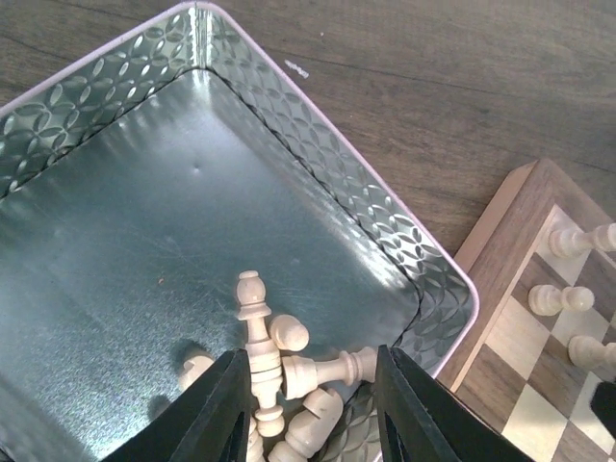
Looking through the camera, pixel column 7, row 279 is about 15.0 cm away.
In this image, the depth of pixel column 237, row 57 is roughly 16.0 cm.
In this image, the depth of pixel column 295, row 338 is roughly 16.0 cm.
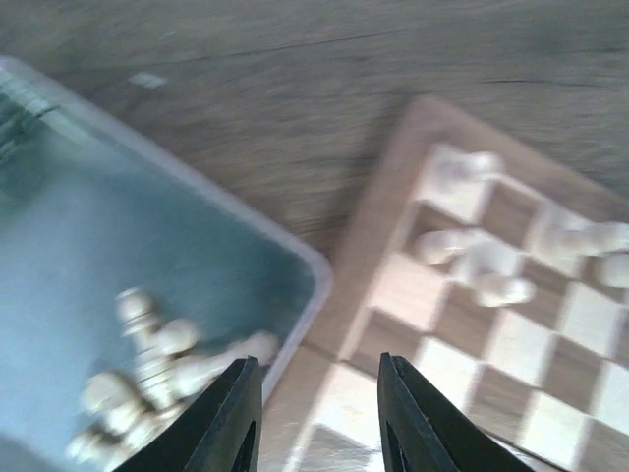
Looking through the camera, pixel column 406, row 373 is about 7.9 cm away.
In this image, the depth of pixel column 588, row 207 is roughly 20.4 cm.
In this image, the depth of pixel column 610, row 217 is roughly 20.5 cm.
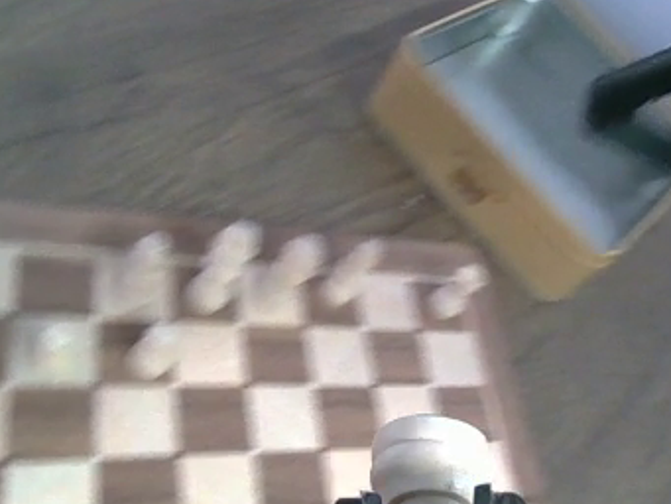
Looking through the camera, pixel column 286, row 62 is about 49.7 cm away.
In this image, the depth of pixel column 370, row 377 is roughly 36.6 cm.
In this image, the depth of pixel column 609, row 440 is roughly 43.3 cm.
